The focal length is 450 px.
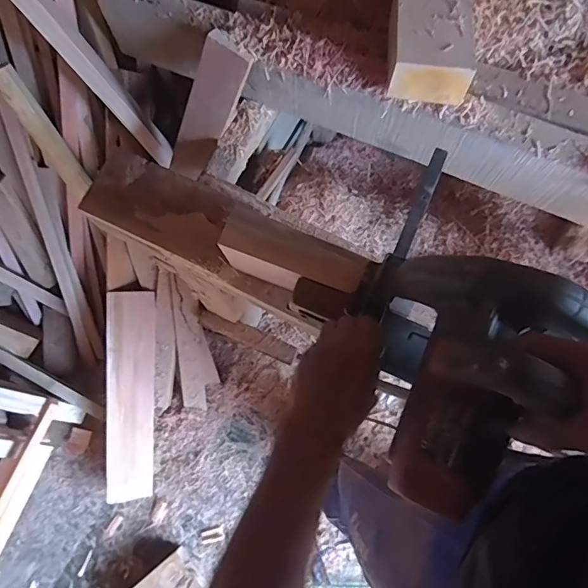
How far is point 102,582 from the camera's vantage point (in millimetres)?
1150

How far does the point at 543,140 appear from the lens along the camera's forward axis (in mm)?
680

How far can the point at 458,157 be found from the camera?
749 millimetres

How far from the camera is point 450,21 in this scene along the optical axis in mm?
666

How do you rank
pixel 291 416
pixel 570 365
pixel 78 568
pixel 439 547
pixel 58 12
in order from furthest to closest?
pixel 78 568, pixel 58 12, pixel 439 547, pixel 291 416, pixel 570 365

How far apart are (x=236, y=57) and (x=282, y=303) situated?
0.401 meters

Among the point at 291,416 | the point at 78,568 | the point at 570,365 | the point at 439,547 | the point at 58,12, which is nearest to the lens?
the point at 570,365

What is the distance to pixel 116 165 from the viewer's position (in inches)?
27.01

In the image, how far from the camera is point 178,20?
0.734 meters

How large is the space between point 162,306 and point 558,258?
104.5cm

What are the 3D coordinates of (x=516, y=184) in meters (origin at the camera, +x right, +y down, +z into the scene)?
(0.367, -0.180, 0.750)

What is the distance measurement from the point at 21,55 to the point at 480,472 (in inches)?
40.98

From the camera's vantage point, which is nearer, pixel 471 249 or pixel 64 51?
pixel 64 51

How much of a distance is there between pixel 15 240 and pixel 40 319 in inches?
8.98

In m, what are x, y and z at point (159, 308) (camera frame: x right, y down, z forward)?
(-0.327, 0.035, 1.108)

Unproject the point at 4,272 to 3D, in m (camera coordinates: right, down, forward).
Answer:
(-0.757, -0.057, 1.187)

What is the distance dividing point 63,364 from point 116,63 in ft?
2.617

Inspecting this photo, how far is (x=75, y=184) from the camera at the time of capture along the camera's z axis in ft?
3.129

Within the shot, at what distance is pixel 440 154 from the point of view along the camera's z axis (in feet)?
1.810

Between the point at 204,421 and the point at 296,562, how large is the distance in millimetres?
959

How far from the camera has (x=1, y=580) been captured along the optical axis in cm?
115.2

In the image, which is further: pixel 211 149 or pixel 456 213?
pixel 456 213
